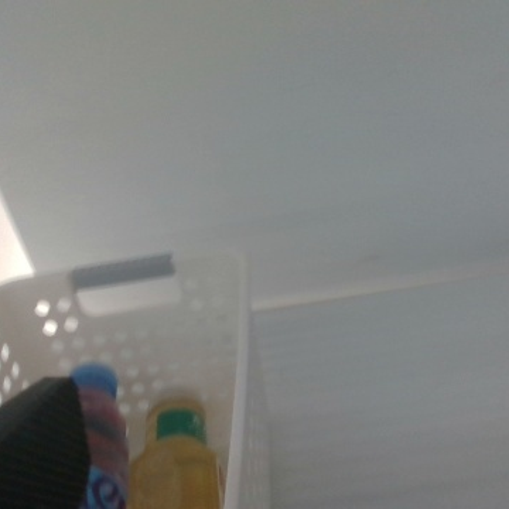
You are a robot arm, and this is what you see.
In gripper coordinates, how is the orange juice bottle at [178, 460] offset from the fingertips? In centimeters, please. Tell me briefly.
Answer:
Estimate: 8.1 cm to the left, 18.2 cm down and 20.9 cm forward.
